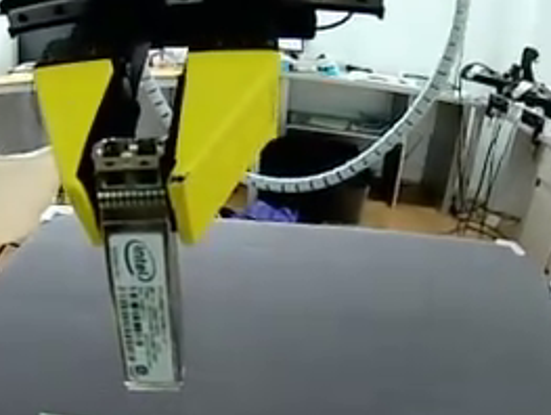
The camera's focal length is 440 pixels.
Depth-wise, of the spot at pixel (461, 325) and the spot at pixel (487, 233), the nearer is the spot at pixel (461, 325).
The z-distance from the camera to the spot at pixel (424, 395) is 0.331 m.
The camera sees the spot at pixel (227, 290) at a depth of 0.441 m.
The image puts the spot at pixel (501, 170) at a depth of 2.190 m.
The image puts the spot at pixel (237, 244) at a depth of 0.532 m.
The image puts the spot at pixel (388, 51) at a depth of 2.668 m.
The spot at pixel (487, 233) lies at a distance from the spot at pixel (388, 51) of about 1.274 m.
